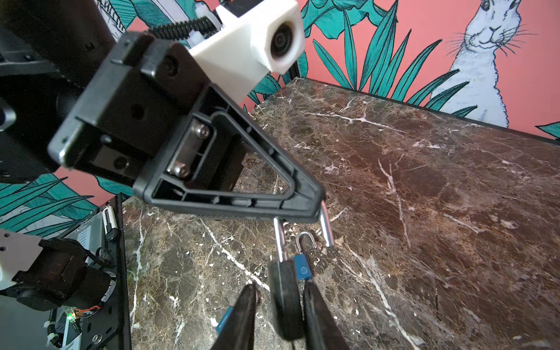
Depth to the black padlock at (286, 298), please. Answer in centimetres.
About 8.0 centimetres from the camera.
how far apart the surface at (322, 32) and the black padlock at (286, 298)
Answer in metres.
Straight line: 0.685 metres.
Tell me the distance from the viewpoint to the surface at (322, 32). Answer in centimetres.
Around 57.7 centimetres.
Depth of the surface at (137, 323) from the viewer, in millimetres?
I'd estimate 343 millimetres.
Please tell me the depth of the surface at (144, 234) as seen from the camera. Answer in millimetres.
About 473 millimetres from the camera.
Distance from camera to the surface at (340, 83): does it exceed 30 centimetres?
yep
